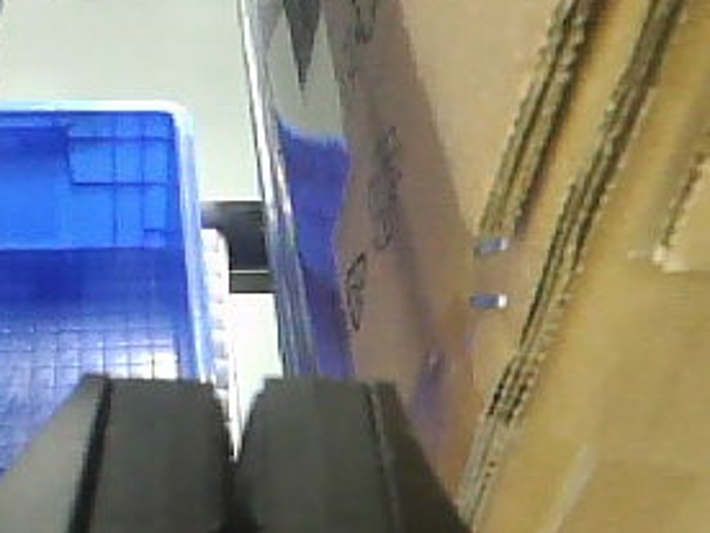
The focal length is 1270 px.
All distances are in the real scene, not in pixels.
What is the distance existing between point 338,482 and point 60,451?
2.1 cm

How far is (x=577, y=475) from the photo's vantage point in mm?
212

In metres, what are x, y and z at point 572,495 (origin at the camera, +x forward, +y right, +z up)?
(0.216, 0.035, -0.037)

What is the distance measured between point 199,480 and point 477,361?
121 millimetres

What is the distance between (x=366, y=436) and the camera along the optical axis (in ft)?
0.336

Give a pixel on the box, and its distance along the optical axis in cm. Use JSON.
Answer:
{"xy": [698, 148], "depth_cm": 16.6}

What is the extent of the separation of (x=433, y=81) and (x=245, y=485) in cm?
13.8

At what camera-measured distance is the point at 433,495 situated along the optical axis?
0.097 m

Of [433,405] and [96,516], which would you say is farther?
[433,405]

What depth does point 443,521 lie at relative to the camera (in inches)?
3.67

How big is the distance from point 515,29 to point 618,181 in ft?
0.086

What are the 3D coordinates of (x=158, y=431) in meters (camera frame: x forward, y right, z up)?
(0.102, -0.016, -0.013)

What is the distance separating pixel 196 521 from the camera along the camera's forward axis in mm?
91

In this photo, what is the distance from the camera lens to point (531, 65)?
178 millimetres

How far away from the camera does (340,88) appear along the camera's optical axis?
1.072 ft

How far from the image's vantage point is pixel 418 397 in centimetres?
25.3
